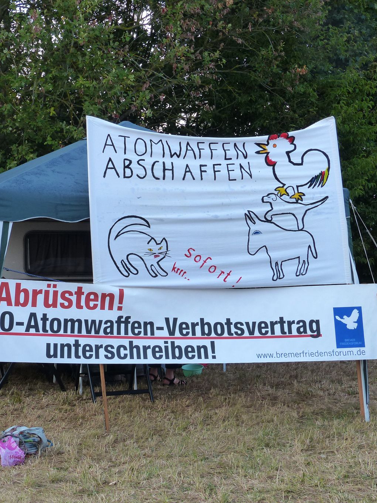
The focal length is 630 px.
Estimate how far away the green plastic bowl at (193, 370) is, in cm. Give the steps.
Edges: (182, 371), (203, 366)
Actual size ~ 25.0 cm
Apparent size = sqrt((203 - 182)**2 + (371 - 366)**2) = 22 px
Depth = focal length * actual size / apparent size = 630 * 25.0 / 22 = 715.9 cm
